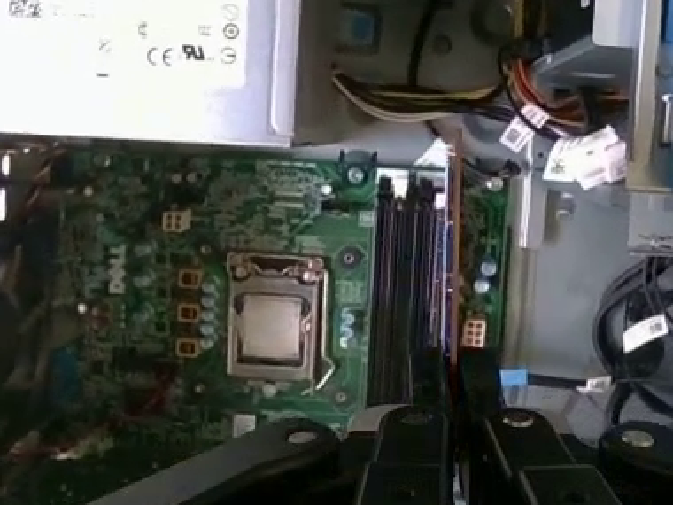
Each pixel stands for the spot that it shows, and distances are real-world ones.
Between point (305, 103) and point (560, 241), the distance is 195 mm.
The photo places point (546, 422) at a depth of 121 mm.
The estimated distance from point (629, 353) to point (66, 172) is 298 mm.
